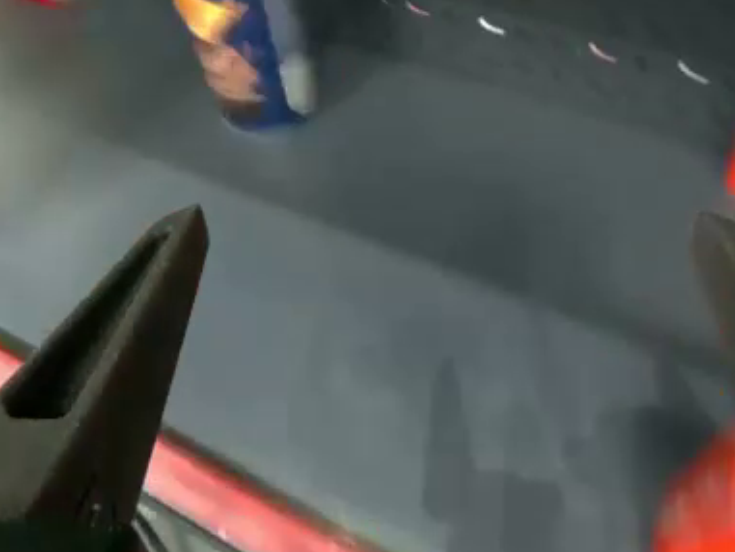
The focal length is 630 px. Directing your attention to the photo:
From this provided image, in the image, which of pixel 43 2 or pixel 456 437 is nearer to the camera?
pixel 456 437

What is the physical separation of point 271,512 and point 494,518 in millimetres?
108

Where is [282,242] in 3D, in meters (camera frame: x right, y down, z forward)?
(-0.052, -0.021, 0.386)

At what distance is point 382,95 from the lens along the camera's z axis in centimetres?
44.6

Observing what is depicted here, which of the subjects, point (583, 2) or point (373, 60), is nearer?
point (583, 2)

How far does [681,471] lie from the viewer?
29.5 centimetres

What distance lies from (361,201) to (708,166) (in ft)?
0.74

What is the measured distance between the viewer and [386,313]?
355mm

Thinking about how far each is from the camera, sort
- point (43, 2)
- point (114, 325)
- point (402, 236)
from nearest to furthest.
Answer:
point (114, 325), point (402, 236), point (43, 2)

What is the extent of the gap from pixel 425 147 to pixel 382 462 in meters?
0.21

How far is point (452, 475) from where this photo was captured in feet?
1.00

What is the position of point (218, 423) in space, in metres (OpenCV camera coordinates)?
(-0.076, 0.075, 0.329)

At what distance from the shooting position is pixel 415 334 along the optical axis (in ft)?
1.14

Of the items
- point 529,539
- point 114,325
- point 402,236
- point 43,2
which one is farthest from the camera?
point 43,2

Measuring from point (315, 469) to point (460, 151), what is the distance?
0.22 meters

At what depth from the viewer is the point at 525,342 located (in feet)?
1.11

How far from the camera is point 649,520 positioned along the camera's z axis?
28.6cm

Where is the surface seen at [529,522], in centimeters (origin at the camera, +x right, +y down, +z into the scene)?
(7.5, 11.4, 29.2)

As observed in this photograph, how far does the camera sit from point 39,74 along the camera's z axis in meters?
0.49

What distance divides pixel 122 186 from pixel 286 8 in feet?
0.52

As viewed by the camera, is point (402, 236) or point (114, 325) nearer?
point (114, 325)

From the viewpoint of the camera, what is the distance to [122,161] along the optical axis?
430 mm

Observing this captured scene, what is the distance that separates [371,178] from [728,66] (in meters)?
0.22
